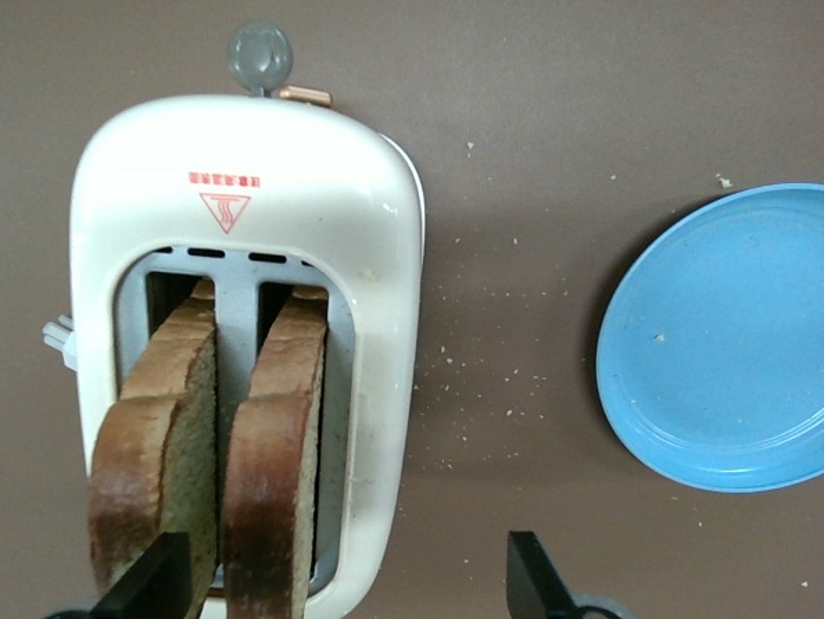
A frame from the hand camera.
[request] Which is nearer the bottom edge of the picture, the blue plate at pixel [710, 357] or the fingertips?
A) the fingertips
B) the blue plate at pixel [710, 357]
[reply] A
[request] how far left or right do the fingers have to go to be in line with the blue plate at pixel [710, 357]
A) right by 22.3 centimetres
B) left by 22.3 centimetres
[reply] A
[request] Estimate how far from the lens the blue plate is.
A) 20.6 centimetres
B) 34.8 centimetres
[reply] B
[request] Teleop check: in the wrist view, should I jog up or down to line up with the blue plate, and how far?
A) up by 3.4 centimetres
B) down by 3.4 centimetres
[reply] A
